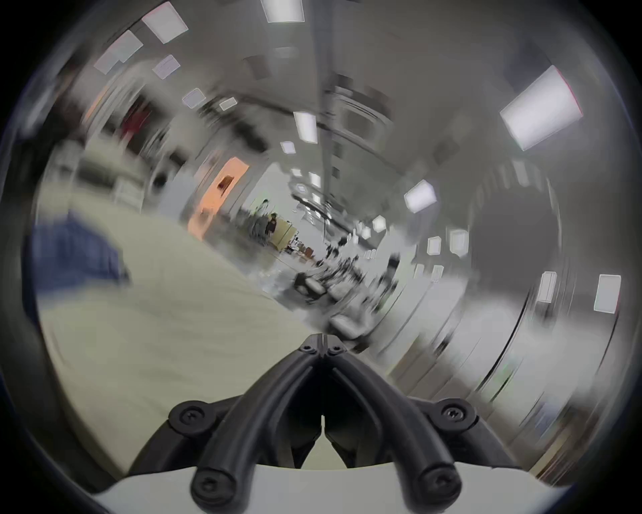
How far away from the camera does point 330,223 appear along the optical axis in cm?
865.3

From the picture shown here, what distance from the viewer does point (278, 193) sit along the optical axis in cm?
771.3

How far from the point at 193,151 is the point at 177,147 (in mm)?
861

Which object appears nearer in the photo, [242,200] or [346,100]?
[346,100]

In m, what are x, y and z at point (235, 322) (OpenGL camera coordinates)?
(-0.315, -0.240, -0.632)

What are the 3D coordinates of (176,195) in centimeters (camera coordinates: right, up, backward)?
(-218.8, 93.2, -224.2)

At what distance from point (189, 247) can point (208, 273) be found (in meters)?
0.261

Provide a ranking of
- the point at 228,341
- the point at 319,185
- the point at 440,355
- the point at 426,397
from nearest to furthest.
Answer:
the point at 228,341, the point at 426,397, the point at 440,355, the point at 319,185

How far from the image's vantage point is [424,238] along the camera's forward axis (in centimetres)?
643.4

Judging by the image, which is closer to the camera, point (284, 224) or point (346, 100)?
point (346, 100)

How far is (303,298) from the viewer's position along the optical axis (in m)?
3.938

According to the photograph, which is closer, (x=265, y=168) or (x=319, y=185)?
(x=265, y=168)

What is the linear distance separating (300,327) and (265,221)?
700.2cm

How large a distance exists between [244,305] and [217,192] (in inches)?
311.12

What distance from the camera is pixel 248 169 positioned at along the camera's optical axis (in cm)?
706.3

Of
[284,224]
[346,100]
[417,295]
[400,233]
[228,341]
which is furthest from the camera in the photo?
[284,224]

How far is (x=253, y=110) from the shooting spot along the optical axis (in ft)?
20.516

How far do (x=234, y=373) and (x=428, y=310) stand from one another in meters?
3.296

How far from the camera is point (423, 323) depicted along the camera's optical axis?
276.4 centimetres

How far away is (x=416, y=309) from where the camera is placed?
326.7 centimetres

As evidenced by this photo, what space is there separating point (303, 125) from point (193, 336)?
509.4 cm

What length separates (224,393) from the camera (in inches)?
12.52

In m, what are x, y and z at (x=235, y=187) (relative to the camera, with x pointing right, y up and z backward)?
(-3.521, 2.879, -7.042)
